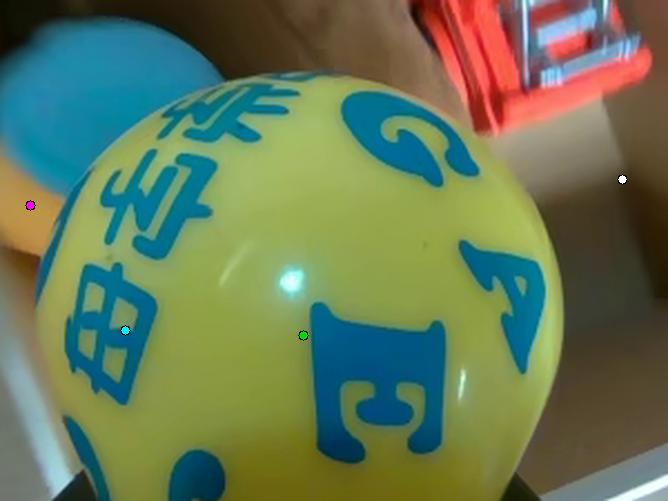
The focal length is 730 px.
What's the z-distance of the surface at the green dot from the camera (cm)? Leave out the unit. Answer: 5.9
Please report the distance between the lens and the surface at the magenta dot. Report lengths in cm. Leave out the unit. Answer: 13.1
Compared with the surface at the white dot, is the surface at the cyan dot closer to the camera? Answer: yes
